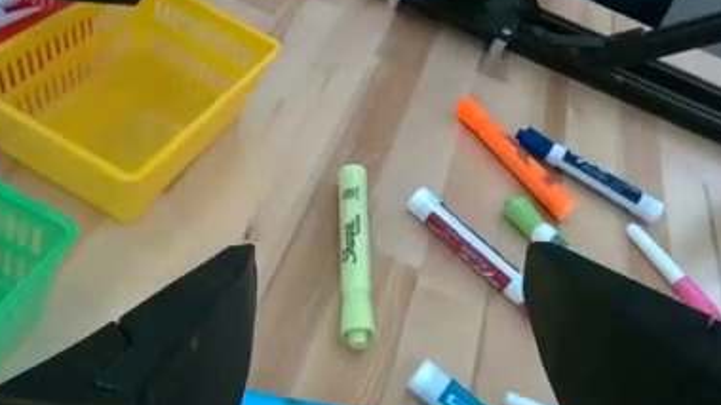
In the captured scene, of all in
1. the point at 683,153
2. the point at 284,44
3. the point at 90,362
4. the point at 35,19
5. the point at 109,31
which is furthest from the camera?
the point at 683,153

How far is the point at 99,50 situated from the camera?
0.386 m

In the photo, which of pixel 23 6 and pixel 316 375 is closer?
pixel 316 375

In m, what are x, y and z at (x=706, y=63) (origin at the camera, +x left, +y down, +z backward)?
(-0.385, -0.155, -0.685)

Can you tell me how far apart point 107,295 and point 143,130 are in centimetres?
11.8

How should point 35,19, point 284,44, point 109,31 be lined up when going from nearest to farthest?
point 35,19
point 109,31
point 284,44

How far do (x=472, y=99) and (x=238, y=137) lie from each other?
7.51 inches

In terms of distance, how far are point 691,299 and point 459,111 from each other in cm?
20.9

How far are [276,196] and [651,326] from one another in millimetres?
320

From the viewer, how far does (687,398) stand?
0.068m

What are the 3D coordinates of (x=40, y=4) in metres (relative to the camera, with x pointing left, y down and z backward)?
(0.222, -0.137, -0.411)

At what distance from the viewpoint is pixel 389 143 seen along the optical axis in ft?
1.464

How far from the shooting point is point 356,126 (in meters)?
0.449

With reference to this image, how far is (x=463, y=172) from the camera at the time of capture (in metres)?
0.450

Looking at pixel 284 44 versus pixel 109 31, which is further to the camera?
pixel 284 44

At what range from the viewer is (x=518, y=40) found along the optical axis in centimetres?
57.9

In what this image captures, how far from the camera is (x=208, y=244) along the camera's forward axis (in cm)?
34.6

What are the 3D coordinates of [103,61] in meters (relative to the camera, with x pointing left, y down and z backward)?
(0.169, -0.093, -0.395)

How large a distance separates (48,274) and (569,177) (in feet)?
1.230

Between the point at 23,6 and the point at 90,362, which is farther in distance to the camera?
the point at 23,6

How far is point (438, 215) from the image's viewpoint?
1.290ft

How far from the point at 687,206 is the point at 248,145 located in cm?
35.9

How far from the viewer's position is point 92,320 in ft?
0.976
